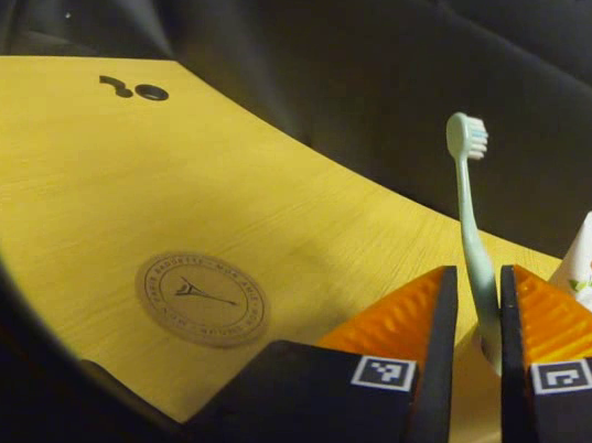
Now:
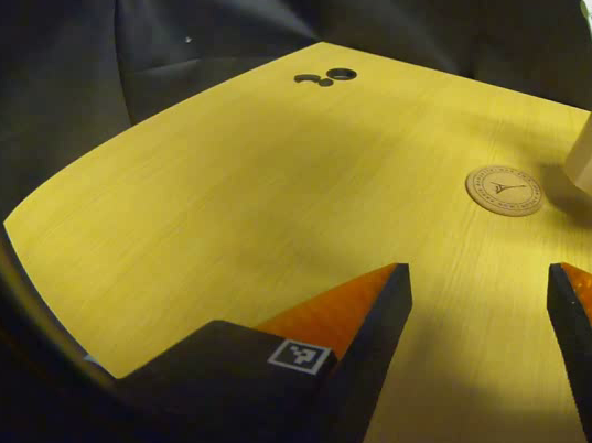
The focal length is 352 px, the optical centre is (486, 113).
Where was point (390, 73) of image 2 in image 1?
[211, 110]
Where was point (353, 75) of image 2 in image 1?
[164, 97]
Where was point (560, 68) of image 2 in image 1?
[416, 154]
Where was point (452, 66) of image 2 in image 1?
[291, 126]
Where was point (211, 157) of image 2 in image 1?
out of view
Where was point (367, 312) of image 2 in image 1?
on the gripper
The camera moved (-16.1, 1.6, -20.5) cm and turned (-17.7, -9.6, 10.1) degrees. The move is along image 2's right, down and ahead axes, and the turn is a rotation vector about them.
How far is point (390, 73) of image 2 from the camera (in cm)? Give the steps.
In image 1: (211, 110)
Lens distortion: too large to triangulate
Depth by eye: about 64.7 cm
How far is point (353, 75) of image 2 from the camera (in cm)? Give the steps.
In image 1: (164, 97)
Lens distortion: too large to triangulate
Depth by eye: about 59.3 cm
